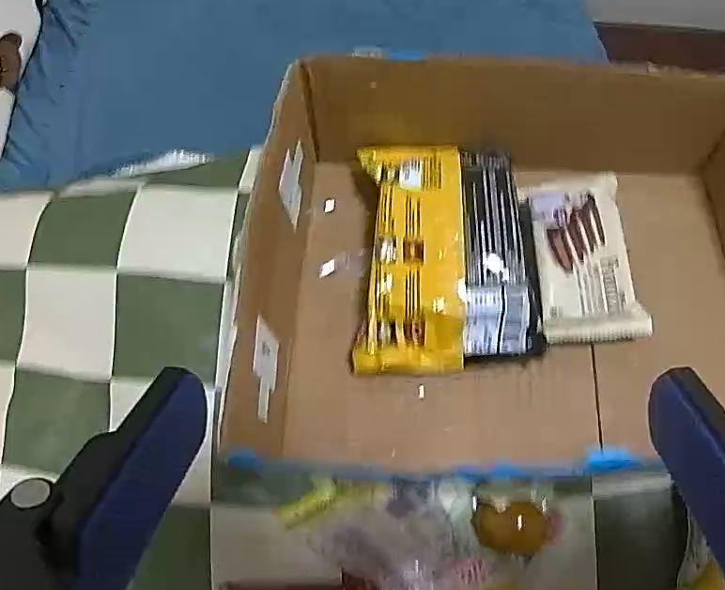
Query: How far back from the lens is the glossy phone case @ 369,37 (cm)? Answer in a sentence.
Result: I can't tell, because I don't see any glossy phone case.
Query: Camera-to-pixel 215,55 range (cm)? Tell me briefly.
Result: Roughly 100.9 cm from the viewpoint.
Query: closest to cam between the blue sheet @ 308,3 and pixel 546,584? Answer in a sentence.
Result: Pixel 546,584 is in front.
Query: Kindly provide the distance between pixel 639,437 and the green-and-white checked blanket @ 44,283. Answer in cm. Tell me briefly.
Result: About 42.1 cm.
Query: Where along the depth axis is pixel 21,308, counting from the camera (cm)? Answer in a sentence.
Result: Pixel 21,308 sits about 37.4 cm away.
